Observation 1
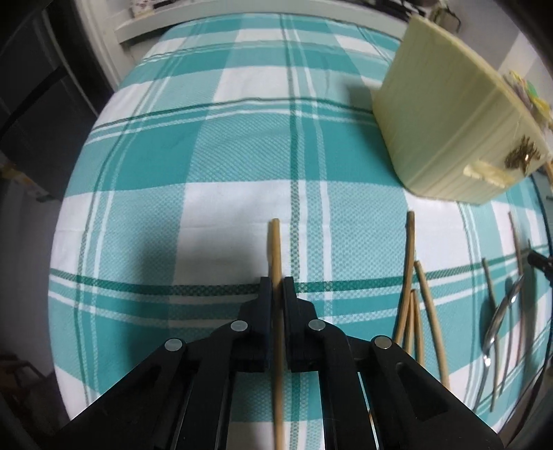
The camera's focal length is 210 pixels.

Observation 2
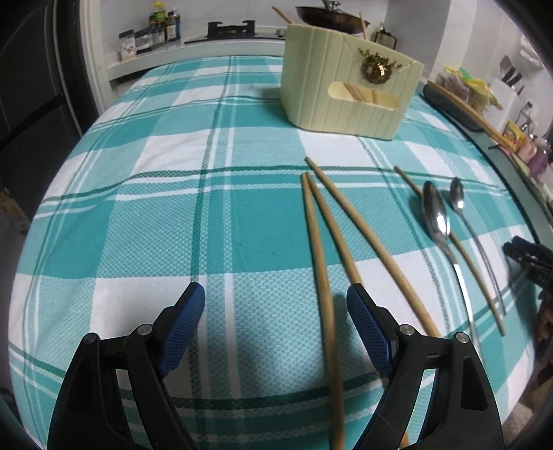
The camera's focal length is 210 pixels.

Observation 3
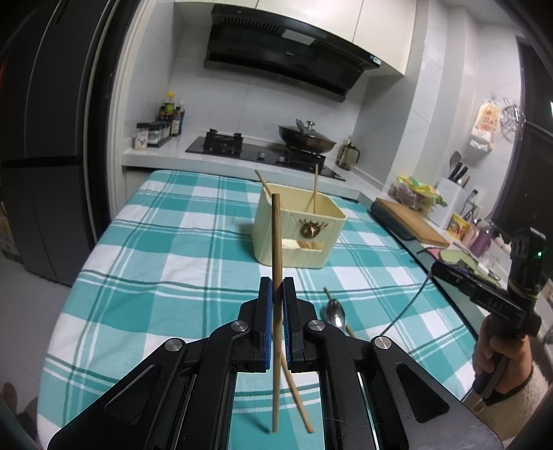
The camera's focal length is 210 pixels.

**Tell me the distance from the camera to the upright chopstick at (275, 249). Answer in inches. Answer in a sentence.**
Measured from the camera, the upright chopstick at (275, 249) is 5.7 inches away.

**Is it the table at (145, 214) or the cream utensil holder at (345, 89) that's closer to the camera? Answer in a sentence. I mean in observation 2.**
For the table at (145, 214) versus the cream utensil holder at (345, 89), closer to the camera is the table.

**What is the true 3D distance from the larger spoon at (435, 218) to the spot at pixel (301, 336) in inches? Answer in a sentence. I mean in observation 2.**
The vector from the larger spoon at (435, 218) to the spot at pixel (301, 336) has a length of 6.0 inches.

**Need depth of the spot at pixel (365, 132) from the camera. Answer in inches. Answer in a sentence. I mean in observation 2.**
The scene depth at the spot at pixel (365, 132) is 9.2 inches.

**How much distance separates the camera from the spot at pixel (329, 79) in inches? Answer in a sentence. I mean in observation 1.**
The camera's distance to the spot at pixel (329, 79) comes out to 7.9 inches.

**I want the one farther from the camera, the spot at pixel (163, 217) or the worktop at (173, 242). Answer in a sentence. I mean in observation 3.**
Between the spot at pixel (163, 217) and the worktop at (173, 242), the object deeper in the scene is the spot at pixel (163, 217).

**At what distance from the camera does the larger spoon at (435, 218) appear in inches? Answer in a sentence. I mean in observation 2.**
The larger spoon at (435, 218) has a depth from the camera of 5.9 inches.

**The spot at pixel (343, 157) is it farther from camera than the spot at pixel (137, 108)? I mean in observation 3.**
yes

